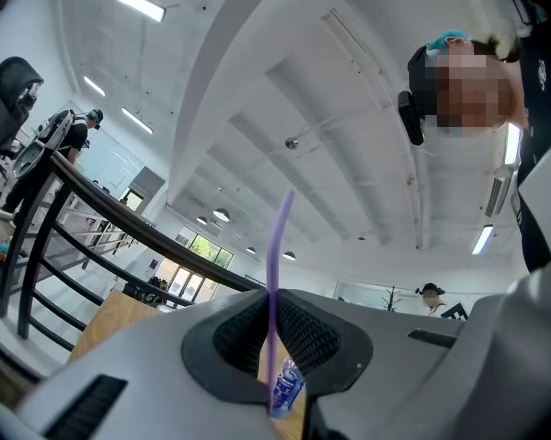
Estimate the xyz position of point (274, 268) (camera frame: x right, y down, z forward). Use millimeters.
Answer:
(-1, 32, 98)

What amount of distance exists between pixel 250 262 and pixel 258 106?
6.637m

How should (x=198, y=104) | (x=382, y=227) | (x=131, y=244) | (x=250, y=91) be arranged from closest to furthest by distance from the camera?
1. (x=198, y=104)
2. (x=250, y=91)
3. (x=131, y=244)
4. (x=382, y=227)

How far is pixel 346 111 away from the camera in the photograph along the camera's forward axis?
1995 mm

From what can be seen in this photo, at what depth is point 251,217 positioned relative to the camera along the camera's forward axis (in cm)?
655.2

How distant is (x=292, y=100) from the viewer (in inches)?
82.28

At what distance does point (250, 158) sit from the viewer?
12.728 ft

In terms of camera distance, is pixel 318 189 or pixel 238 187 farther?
pixel 238 187

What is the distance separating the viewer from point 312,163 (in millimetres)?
3399

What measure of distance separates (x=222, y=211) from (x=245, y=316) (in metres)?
4.377

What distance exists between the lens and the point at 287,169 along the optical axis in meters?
3.855

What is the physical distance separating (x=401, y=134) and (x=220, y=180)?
516.7 cm

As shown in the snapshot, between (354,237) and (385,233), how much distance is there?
4.394 ft

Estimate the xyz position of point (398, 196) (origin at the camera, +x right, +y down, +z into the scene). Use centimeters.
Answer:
(283.4, -53.2, 291.8)

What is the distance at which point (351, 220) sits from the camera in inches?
181.44

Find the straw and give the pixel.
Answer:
[276, 286]

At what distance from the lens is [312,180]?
390.1 cm

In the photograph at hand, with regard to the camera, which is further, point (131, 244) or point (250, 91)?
point (131, 244)
